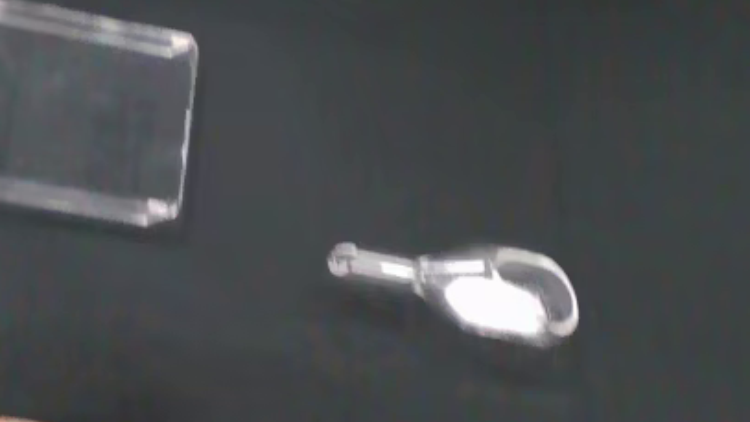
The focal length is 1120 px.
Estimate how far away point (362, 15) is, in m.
0.547
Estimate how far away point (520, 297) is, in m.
0.470
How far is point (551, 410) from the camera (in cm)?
45.7
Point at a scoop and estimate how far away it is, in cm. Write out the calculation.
Pixel: (474, 290)
Opposite edges: (329, 260), (577, 307)
Size in pixels = √((577 − 329)² + (307 − 260)²) = 252 px
Actual size ≈ 10.7 cm
Distance from the camera = focal length × actual size / size in pixels = 1120 × 10.7 / 252 = 47.6 cm
